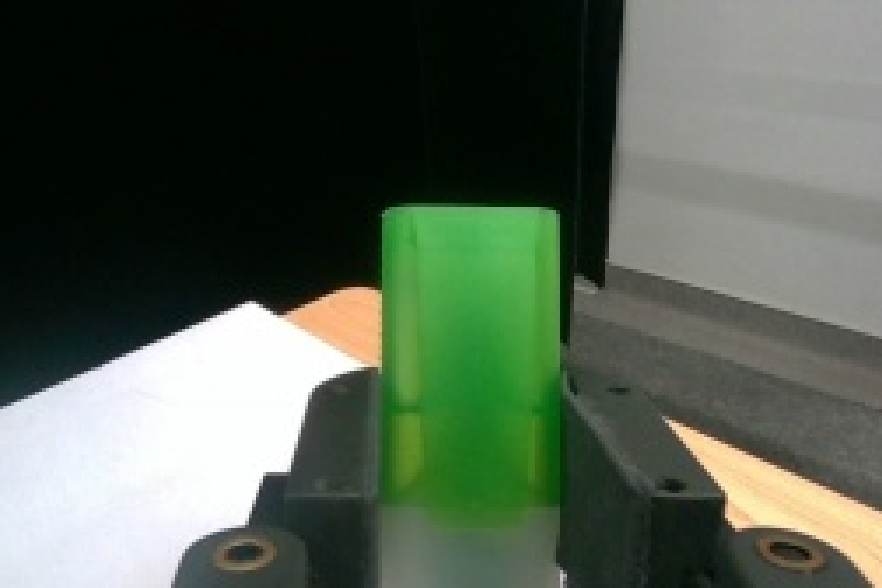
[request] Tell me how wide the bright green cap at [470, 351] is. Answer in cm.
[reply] About 2.2 centimetres.
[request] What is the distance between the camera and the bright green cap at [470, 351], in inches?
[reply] About 3.7 inches.
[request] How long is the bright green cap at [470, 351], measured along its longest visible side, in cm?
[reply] About 3.9 centimetres.
